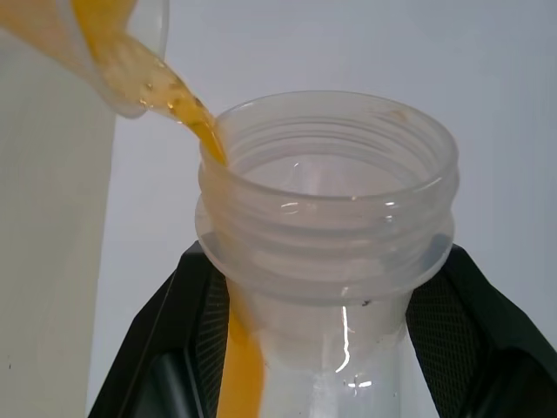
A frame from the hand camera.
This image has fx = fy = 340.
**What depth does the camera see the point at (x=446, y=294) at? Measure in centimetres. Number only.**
7.0

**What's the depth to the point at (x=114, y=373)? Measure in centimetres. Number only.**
6.1

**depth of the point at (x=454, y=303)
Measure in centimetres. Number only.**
6.8

